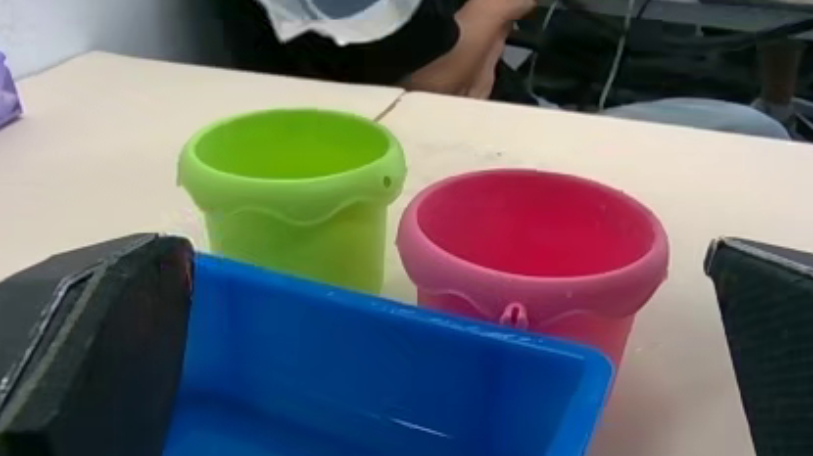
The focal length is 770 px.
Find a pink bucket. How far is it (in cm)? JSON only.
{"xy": [539, 251], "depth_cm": 36.4}
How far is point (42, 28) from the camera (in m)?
0.783
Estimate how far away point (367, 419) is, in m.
0.302
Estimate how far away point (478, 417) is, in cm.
28.1
